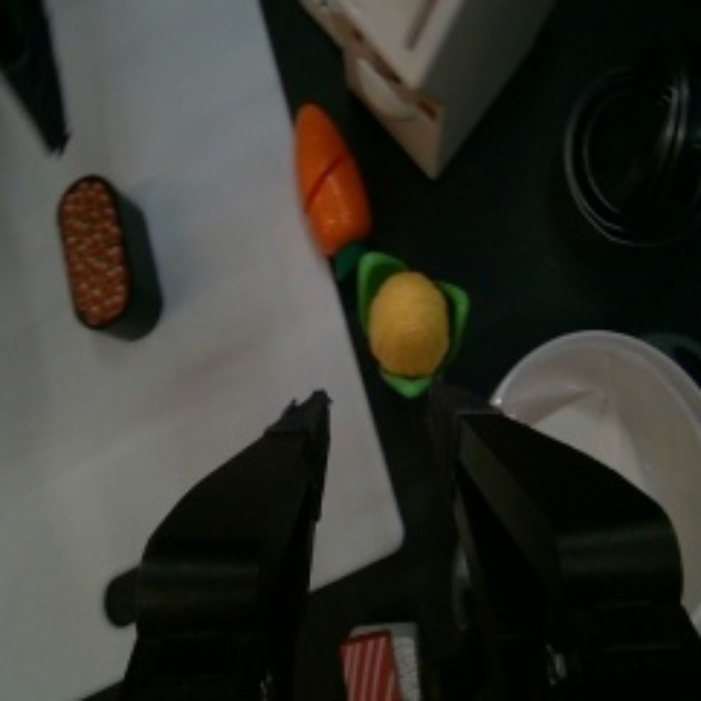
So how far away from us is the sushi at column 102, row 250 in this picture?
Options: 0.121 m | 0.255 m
0.255 m
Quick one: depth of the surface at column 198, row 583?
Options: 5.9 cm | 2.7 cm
5.9 cm
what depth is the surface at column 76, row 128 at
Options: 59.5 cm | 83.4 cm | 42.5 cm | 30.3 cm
30.3 cm
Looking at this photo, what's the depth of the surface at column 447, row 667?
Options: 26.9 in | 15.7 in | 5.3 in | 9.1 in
9.1 in
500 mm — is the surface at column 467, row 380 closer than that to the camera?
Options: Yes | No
Yes
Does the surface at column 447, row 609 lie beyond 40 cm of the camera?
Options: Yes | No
No
